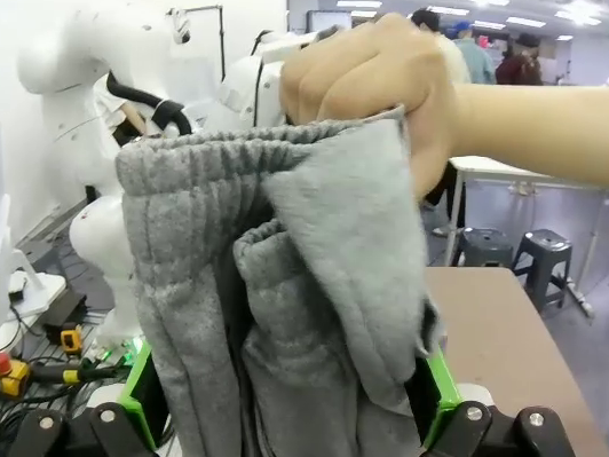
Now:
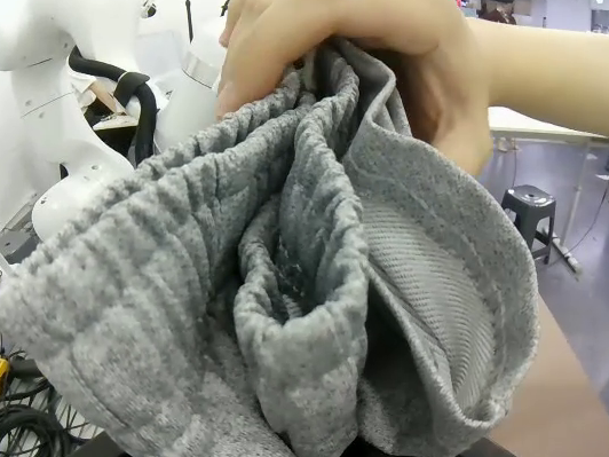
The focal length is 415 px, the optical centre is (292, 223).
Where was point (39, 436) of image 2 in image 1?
hidden
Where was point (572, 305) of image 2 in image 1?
[583, 349]
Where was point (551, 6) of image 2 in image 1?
[575, 50]
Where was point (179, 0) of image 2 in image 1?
[213, 29]
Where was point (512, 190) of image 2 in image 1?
[530, 234]
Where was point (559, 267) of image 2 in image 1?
[572, 311]
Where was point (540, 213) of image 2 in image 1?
[556, 258]
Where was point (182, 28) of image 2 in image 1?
[215, 55]
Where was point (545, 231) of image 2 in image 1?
[560, 276]
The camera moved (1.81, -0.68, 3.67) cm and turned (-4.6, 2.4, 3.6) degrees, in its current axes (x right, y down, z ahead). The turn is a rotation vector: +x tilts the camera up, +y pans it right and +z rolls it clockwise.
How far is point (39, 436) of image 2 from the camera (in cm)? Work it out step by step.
Same point in image 1: hidden, so can't triangulate
Estimated depth: about 59.1 cm
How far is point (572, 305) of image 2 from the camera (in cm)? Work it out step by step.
Same point in image 1: (583, 349)
Lens distortion: too large to triangulate
Estimated depth: about 182.3 cm
